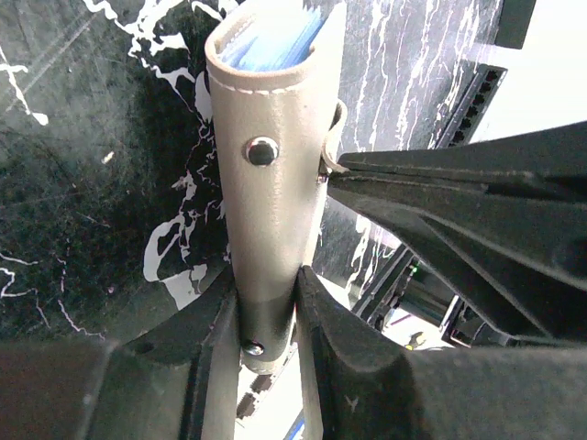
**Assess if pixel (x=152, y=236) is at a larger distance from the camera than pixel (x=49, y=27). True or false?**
True.

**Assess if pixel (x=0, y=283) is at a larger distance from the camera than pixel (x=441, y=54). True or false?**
False.

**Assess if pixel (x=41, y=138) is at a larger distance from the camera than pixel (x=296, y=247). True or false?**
False.

